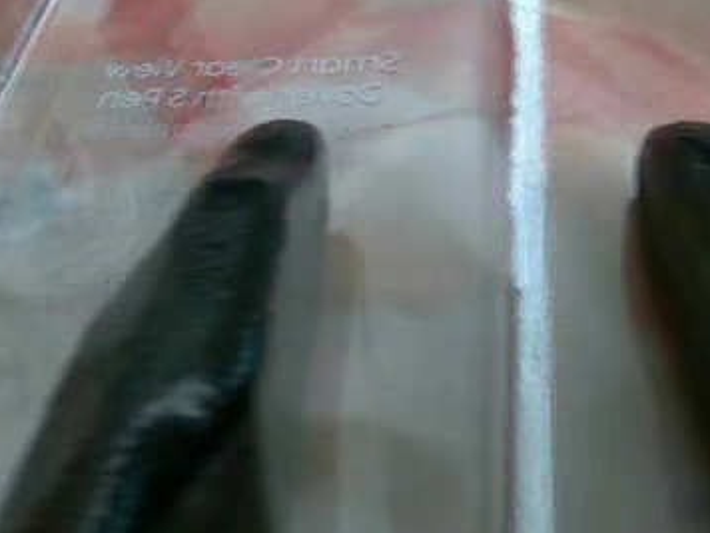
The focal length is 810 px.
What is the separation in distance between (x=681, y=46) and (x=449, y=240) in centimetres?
5.2

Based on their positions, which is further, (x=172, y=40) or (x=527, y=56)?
(x=172, y=40)

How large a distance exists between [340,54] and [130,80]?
38mm

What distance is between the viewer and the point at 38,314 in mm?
116

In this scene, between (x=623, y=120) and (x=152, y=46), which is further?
(x=152, y=46)

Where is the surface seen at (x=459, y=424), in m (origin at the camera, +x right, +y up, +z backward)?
(0.012, -0.017, -0.093)

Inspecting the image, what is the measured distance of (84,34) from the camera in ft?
0.489

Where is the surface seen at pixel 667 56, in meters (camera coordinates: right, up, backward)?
(0.049, 0.033, -0.123)

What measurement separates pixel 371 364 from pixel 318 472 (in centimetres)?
1.4

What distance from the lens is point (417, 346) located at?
100 millimetres

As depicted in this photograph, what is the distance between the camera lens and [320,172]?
95 mm

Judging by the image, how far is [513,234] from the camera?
0.105m

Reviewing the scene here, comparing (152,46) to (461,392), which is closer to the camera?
(461,392)

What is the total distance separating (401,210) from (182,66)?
5.4cm

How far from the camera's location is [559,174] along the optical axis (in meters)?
0.112

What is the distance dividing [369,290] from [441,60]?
45 millimetres

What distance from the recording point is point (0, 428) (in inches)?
4.20

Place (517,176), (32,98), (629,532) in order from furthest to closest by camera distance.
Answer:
(32,98), (517,176), (629,532)

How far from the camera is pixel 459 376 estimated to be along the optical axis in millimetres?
96

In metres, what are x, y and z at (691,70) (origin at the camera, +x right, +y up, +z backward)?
(0.052, 0.030, -0.121)

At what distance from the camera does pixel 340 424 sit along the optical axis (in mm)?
95

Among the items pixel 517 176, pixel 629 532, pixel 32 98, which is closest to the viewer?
pixel 629 532

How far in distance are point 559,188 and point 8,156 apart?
0.292 feet
